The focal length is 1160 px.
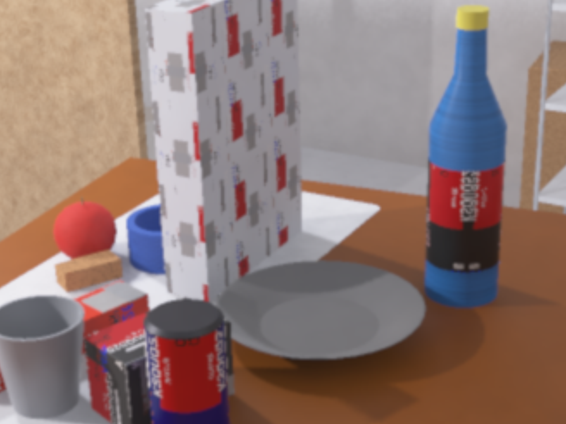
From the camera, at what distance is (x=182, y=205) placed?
1.188m

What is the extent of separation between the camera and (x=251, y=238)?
1.276 meters

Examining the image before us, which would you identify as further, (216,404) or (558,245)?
(558,245)

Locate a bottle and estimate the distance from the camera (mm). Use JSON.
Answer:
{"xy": [466, 176], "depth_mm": 1138}

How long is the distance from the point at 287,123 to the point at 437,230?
231 mm

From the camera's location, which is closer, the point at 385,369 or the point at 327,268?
the point at 385,369

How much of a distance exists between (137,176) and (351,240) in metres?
0.358

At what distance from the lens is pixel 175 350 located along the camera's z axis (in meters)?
0.912

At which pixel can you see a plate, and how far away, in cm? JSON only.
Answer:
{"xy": [321, 309], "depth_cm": 119.0}

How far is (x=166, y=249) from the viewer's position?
4.001ft

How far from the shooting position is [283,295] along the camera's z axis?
3.981ft

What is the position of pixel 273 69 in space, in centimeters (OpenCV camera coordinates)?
(-1.0, -15.4, 125.6)

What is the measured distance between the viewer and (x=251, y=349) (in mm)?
1126

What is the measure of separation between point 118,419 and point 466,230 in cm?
40.0

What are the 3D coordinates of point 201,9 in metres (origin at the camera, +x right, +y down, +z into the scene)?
(-0.078, -0.194, 1.111)

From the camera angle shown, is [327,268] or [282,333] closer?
[282,333]

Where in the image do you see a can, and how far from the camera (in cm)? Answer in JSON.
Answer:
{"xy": [187, 378], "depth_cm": 92.1}

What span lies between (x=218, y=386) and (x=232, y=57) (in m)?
0.381

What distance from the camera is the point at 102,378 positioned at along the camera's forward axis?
0.996 m

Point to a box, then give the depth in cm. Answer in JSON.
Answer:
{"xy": [88, 271], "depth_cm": 125.3}

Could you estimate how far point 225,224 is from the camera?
1220mm
